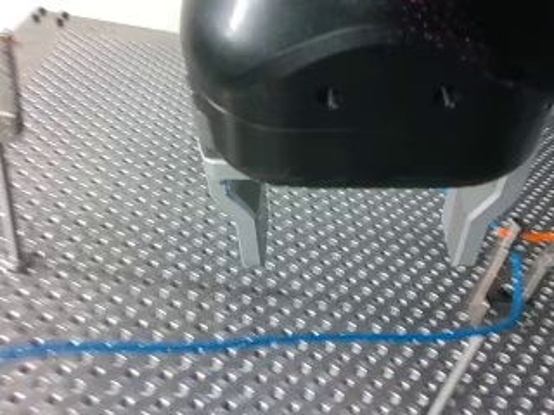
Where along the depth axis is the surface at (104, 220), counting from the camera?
44.8 cm

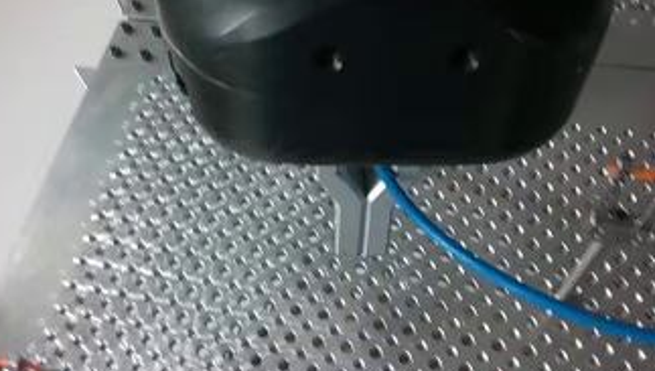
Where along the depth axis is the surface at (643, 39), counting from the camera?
54.8 cm

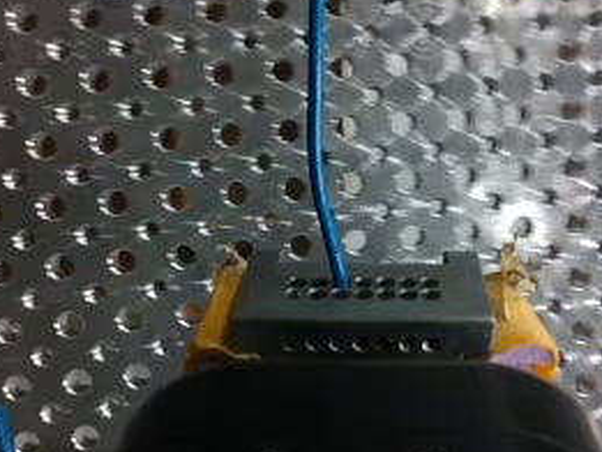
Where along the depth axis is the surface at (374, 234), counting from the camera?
24.2 cm

